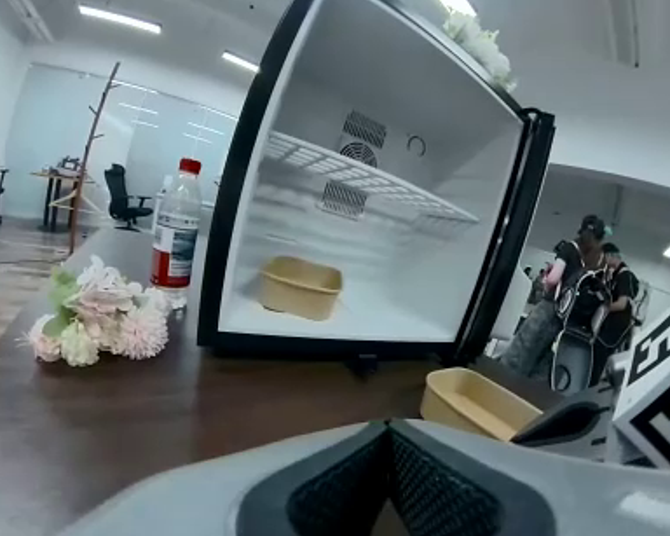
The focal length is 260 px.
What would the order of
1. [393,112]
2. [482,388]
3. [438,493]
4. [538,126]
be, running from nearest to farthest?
[438,493] → [482,388] → [538,126] → [393,112]

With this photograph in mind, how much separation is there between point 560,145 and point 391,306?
2.609 meters

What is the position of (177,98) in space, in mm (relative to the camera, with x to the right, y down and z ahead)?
(-2594, -2679, 3704)

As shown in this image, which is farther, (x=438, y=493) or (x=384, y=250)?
(x=384, y=250)

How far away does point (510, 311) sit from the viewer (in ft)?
1.325

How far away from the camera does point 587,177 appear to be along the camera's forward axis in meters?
1.703

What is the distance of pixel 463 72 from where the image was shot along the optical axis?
1.015ft

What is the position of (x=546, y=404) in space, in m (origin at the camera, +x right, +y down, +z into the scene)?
(0.369, 0.243, 0.334)

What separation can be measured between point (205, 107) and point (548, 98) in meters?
4.718

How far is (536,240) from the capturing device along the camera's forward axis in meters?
3.112

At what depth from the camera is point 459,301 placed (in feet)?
1.416

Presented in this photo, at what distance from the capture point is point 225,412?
0.227 meters

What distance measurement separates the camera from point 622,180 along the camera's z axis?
1.391 meters

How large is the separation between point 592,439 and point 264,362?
34.9 centimetres

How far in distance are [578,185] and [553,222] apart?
2.058ft

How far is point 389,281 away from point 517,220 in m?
0.306

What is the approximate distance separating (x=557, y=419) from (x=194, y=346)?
409 mm

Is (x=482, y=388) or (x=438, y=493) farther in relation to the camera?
(x=482, y=388)

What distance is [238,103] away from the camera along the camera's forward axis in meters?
4.090

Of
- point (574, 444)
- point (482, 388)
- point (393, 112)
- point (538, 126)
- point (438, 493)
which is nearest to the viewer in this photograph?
point (438, 493)

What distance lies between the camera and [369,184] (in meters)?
0.414

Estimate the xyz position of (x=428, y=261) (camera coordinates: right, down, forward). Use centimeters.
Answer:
(19.0, -1.6, 51.8)

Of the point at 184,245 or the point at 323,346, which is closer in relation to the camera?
the point at 323,346
